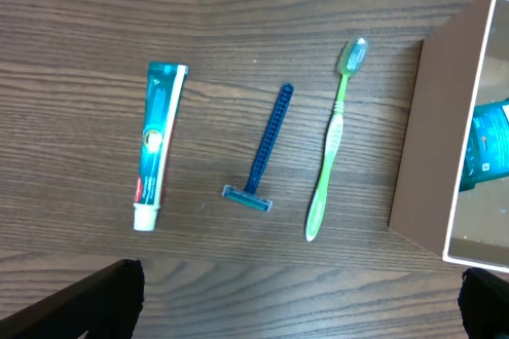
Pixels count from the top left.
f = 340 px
Which side of the image, left or right, is farther from the toothpaste tube?
[a] left
[b] right
Answer: b
Suppose a robot must pull the toothpaste tube, not push it, so it lines up with the image centre. Which side of the toothpaste tube should the gripper hold, right or left?
[a] right
[b] left
Answer: a
